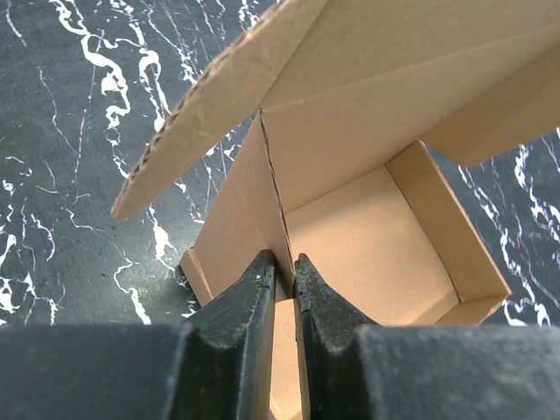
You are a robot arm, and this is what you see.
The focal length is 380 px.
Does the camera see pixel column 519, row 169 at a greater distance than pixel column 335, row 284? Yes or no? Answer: yes
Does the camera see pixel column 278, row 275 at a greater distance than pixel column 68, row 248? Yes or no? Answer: no
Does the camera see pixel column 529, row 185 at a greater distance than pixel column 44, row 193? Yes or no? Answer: yes
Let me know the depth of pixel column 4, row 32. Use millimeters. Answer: 340 millimetres
